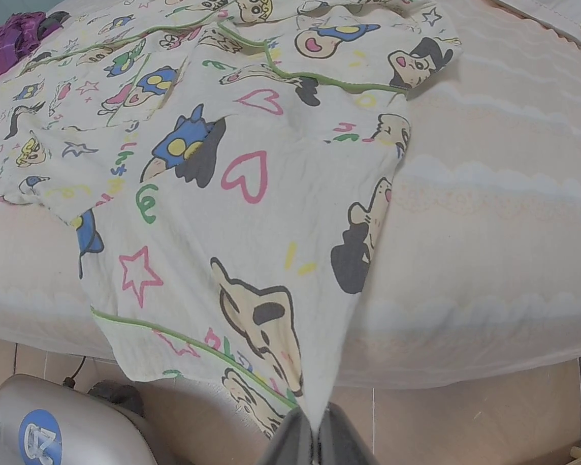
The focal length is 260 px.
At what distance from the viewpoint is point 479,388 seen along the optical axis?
0.39 m

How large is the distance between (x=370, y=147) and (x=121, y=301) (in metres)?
0.13

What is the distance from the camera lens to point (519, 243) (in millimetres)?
109

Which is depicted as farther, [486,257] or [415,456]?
[415,456]

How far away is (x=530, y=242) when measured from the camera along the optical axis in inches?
4.28

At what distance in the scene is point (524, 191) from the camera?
12.1cm

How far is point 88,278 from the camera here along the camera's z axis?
4.11 inches

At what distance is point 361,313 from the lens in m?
0.11

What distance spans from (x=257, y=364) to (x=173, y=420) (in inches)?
19.28

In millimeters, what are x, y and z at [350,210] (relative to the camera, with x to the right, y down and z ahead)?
(23, -9, 102)

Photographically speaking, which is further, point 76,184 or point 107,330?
point 76,184

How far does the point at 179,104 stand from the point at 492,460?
72.9 cm

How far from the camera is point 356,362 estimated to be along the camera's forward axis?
128 millimetres

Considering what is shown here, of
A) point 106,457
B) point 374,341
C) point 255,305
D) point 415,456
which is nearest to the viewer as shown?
point 255,305

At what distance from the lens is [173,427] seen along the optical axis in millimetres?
398

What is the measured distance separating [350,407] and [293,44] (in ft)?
1.71

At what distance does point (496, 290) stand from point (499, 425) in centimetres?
54.1

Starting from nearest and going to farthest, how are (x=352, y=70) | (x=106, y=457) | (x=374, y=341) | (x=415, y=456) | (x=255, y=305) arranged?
(x=255, y=305)
(x=374, y=341)
(x=352, y=70)
(x=106, y=457)
(x=415, y=456)

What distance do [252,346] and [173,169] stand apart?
0.09 m

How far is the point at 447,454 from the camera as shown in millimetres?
338

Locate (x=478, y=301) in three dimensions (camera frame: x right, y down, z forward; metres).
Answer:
(0.091, 0.031, 0.105)

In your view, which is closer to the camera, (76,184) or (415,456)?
(76,184)

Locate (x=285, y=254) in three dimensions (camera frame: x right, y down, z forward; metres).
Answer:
(-0.002, 0.008, 0.091)
